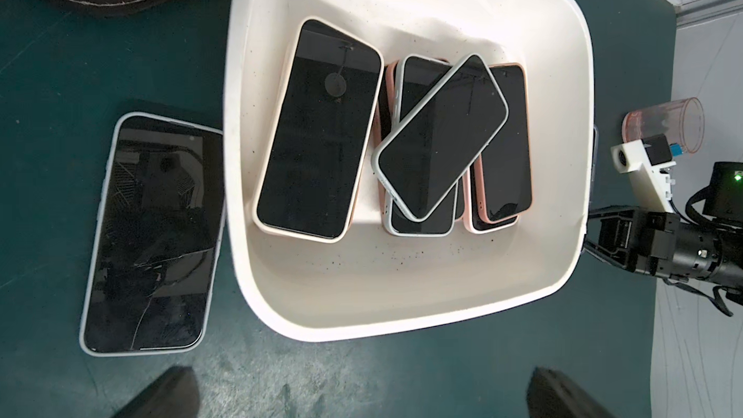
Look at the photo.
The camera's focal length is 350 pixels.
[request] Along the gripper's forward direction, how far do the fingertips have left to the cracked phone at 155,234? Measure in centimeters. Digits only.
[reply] 14.0
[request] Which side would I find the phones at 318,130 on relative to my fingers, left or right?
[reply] left
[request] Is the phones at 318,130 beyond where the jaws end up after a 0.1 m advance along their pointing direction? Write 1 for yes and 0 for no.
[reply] 1
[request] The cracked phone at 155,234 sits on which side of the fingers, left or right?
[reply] left
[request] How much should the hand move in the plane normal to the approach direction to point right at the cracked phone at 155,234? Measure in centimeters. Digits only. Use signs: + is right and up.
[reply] -14.2, -4.6
